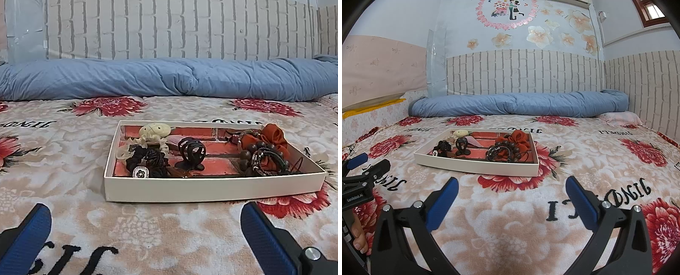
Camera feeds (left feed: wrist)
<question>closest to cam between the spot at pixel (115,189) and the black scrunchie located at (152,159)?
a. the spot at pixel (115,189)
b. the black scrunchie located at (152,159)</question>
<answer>a</answer>
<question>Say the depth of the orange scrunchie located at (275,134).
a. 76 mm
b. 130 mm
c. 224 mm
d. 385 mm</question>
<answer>d</answer>
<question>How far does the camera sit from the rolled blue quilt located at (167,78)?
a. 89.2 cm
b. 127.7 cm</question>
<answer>a</answer>
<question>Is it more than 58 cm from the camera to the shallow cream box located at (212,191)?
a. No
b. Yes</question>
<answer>a</answer>
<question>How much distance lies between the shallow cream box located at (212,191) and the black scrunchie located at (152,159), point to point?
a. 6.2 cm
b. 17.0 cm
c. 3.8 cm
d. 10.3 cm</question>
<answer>d</answer>
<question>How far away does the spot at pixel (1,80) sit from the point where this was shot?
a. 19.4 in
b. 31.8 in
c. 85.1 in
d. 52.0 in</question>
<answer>b</answer>
